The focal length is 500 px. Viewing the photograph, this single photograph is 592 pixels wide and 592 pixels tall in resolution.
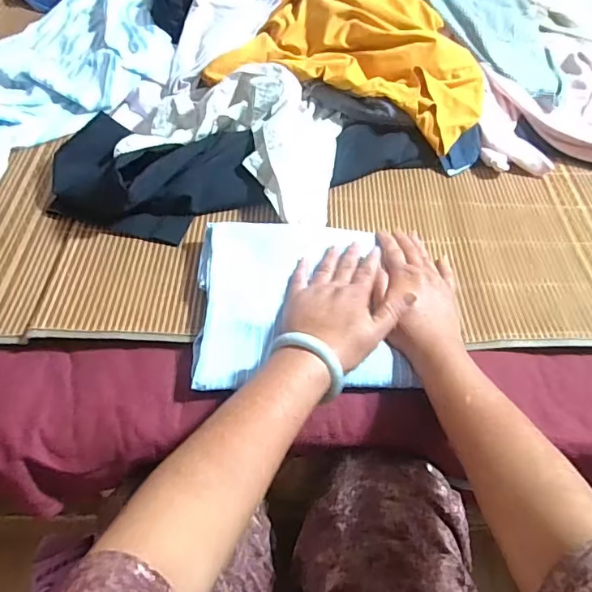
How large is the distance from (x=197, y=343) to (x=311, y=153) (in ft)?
0.983

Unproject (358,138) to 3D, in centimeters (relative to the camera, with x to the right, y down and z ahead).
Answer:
(8.6, -21.8, 68.7)

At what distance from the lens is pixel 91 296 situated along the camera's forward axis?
0.562 metres

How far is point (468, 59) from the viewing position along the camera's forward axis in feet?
2.353

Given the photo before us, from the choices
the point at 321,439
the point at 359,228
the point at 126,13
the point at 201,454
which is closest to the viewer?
the point at 201,454

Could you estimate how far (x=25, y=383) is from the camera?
0.502 m

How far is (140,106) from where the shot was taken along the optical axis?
73.9 centimetres

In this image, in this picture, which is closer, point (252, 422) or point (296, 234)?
point (252, 422)

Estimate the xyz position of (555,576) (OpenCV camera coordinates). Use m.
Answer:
(0.156, 0.168, 0.309)

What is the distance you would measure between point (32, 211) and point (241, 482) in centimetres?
45.0

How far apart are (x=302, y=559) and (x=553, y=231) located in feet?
1.638

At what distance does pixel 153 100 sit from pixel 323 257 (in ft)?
1.240

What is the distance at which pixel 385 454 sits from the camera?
51.6cm

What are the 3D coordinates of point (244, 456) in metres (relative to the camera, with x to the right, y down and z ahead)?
(-0.038, 0.118, 0.377)

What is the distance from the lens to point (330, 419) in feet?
1.630

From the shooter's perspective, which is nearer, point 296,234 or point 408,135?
point 296,234

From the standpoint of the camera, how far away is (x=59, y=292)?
0.560 metres

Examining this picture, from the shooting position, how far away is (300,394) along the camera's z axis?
42.9 cm

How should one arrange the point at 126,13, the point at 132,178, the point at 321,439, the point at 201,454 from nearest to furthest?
the point at 201,454 → the point at 321,439 → the point at 132,178 → the point at 126,13

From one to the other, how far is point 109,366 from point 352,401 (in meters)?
0.245

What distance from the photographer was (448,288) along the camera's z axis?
0.561 m

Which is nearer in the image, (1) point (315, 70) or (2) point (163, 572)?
(2) point (163, 572)

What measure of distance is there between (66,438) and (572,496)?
424 millimetres
